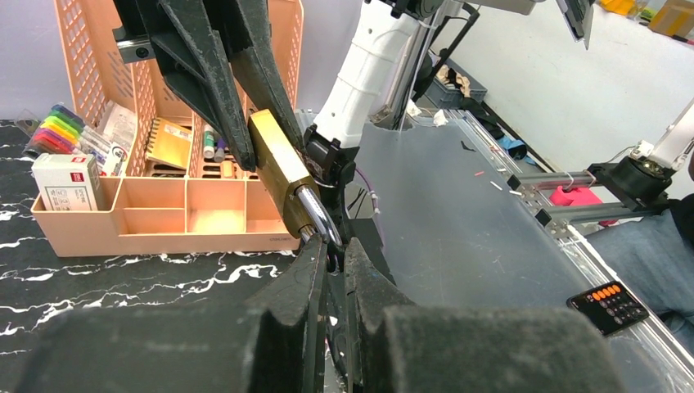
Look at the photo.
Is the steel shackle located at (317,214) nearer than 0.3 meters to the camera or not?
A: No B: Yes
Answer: B
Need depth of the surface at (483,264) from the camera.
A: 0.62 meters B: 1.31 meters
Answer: A
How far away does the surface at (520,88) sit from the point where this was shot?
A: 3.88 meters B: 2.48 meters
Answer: B
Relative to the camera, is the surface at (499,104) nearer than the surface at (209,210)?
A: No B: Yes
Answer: A
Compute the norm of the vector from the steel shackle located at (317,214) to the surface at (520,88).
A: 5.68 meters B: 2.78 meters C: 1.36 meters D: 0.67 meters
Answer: B
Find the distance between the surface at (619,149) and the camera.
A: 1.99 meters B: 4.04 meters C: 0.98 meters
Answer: A
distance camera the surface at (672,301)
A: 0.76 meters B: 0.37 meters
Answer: A
